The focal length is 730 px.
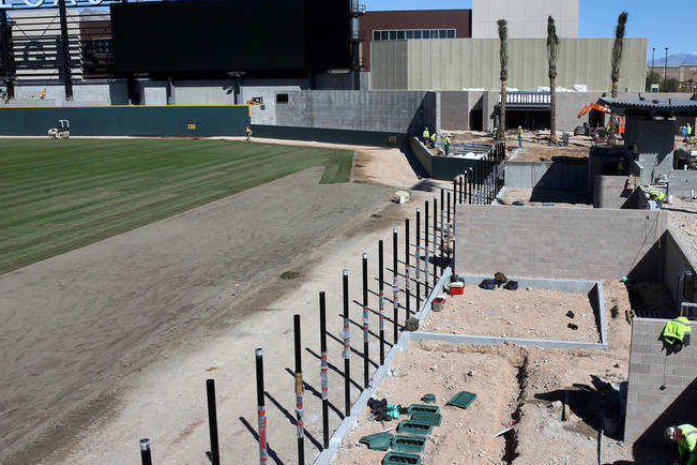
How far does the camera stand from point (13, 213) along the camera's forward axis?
105 feet

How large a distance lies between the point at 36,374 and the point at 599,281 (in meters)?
14.4

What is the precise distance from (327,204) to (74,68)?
57.1 metres

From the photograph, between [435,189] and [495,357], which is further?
[435,189]

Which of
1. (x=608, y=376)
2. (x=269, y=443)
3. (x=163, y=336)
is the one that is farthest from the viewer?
(x=163, y=336)

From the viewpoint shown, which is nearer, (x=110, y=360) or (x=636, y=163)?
(x=110, y=360)

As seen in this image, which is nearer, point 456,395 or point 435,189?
point 456,395

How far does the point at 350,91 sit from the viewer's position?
63.1 m

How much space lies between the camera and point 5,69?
8233 centimetres

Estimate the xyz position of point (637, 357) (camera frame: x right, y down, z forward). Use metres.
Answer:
(4.84, 2.09, 11.75)

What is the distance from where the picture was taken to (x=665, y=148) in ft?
103

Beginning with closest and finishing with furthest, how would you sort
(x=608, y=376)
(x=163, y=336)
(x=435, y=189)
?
(x=608, y=376) → (x=163, y=336) → (x=435, y=189)

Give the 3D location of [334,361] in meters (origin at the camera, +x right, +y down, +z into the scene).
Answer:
(-0.28, 2.72, 15.33)

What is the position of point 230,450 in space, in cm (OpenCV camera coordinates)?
(-187, 350, 1178)

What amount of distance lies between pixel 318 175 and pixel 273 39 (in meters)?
28.2

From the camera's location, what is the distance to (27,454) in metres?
11.9

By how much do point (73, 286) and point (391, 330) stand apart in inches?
372

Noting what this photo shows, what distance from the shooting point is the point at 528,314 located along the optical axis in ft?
60.0

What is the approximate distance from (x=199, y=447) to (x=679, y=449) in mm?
7466

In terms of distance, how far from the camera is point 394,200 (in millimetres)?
35181

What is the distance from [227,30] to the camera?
68.3 metres

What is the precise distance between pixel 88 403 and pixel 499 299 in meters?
10.7

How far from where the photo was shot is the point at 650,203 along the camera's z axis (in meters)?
22.2
